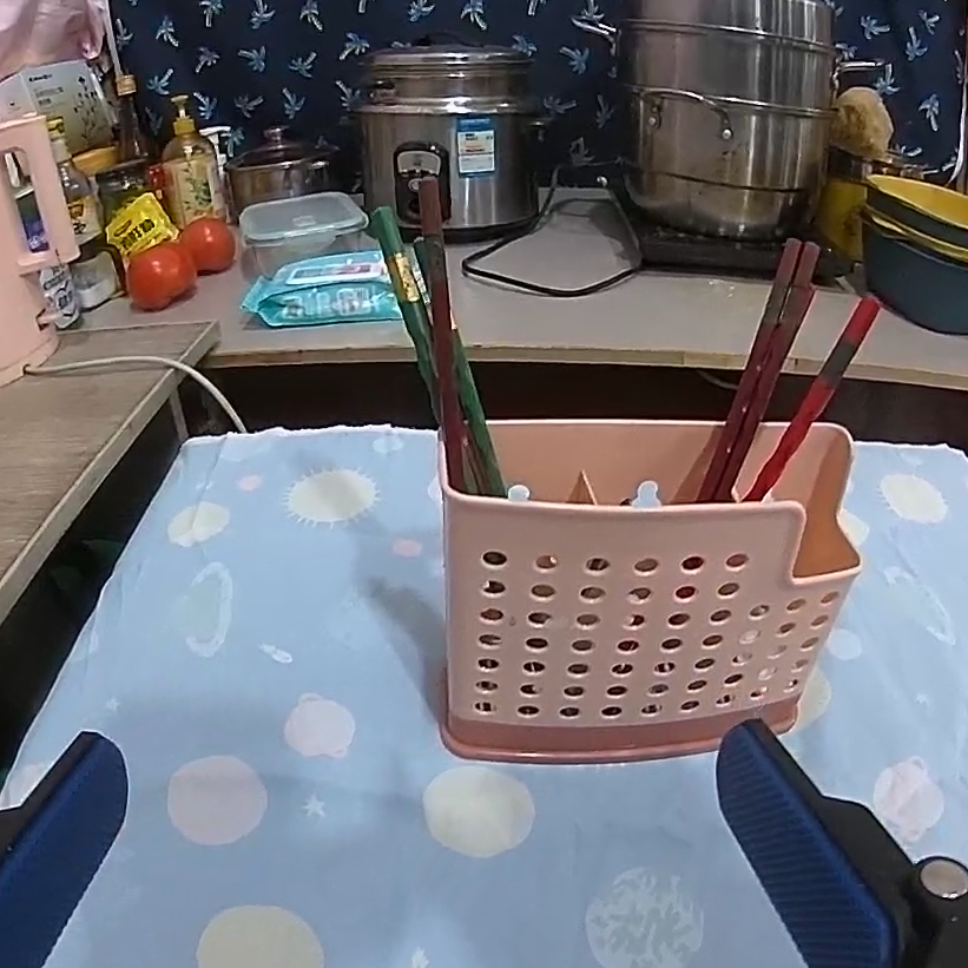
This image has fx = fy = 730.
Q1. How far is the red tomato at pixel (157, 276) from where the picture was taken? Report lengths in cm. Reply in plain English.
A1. Maybe 78 centimetres.

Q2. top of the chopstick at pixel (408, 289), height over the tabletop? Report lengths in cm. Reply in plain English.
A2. It reaches 22 centimetres.

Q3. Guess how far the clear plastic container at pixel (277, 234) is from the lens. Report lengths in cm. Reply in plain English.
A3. Roughly 79 centimetres from the viewpoint.

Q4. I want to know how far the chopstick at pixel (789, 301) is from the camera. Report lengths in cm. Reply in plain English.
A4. The camera is 27 centimetres from the chopstick at pixel (789, 301).

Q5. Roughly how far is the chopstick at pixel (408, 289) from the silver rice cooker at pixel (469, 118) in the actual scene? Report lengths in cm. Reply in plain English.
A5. Roughly 66 centimetres in a straight line.

